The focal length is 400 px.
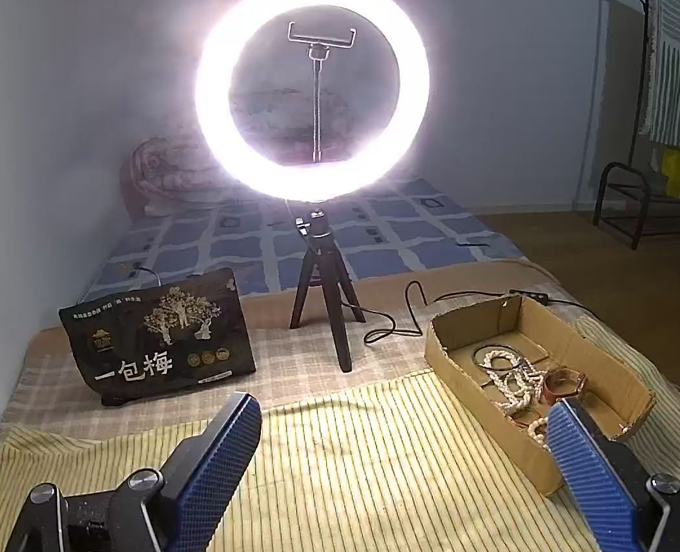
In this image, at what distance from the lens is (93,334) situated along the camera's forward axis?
1.379 ft

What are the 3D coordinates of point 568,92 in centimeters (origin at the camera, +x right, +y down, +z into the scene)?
(117.2, -100.3, 170.0)

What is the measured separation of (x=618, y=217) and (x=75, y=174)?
2479 mm

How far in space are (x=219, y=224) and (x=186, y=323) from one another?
63.9 centimetres

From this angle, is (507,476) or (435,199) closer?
(507,476)

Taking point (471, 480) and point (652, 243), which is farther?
point (652, 243)

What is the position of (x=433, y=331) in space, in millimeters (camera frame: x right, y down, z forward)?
(111, 66, 464)

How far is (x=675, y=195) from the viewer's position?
5.111ft

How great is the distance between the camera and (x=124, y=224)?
3.580 feet

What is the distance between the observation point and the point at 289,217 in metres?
1.076

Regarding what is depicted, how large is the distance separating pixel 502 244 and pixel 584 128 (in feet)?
5.085

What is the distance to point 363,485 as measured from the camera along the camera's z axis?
13.79 inches

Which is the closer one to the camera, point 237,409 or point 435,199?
point 237,409

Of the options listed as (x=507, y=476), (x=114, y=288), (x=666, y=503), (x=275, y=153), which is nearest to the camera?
(x=666, y=503)

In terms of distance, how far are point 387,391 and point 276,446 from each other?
15.0 cm

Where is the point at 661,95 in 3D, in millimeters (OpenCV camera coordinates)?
(1527, -932, 1326)

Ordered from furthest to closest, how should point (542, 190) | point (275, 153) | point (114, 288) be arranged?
1. point (542, 190)
2. point (114, 288)
3. point (275, 153)

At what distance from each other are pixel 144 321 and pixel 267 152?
0.244m

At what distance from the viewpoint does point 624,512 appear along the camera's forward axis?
0.056 metres

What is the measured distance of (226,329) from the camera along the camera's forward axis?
0.476 meters

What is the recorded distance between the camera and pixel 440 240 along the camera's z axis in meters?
0.899

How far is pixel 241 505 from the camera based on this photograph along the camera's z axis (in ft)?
1.100

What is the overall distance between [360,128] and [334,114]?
0.769m
